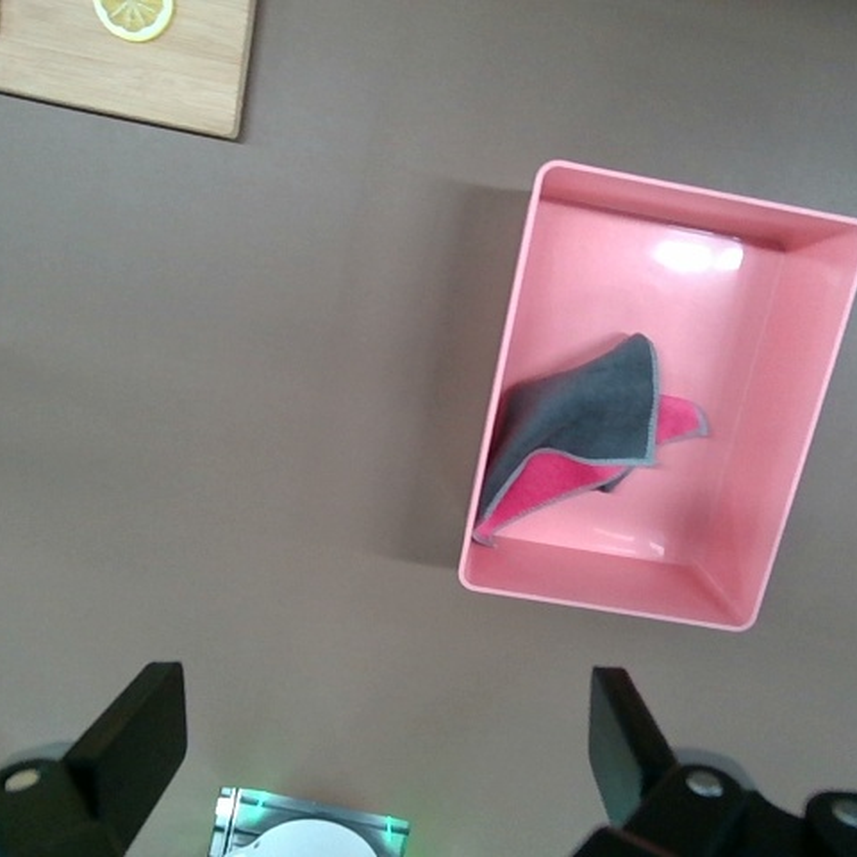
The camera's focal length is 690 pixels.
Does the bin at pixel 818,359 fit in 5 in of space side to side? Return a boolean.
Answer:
false
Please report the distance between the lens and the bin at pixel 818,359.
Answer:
approx. 0.517 m
